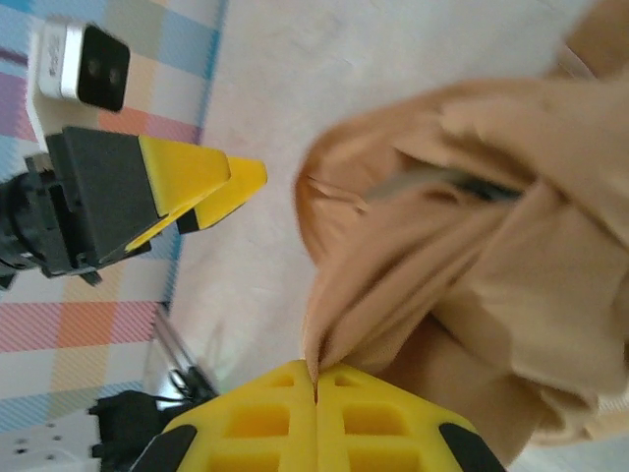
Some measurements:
**Tell me the distance from the viewpoint to the spot at (159, 149).
1: 4.2 inches
2: 6.4 inches**
2

**Tell me the distance between the camera and the spot at (394, 74).
1: 6.5 inches
2: 25.1 inches
3: 3.3 inches
4: 12.8 inches**
4

**How far away from the viewer does the spot at (392, 172) sit?
1: 24.7 inches
2: 8.2 inches
3: 11.8 inches
4: 17.1 inches**
3

**What's the range from the camera to the spot at (393, 162)?
1: 24.0 inches
2: 48.6 inches
3: 98.5 inches
4: 11.8 inches**
4

**Checking: how far is the spot at (235, 346) from my camera right now?
1: 11.9 inches
2: 19.4 inches**
2

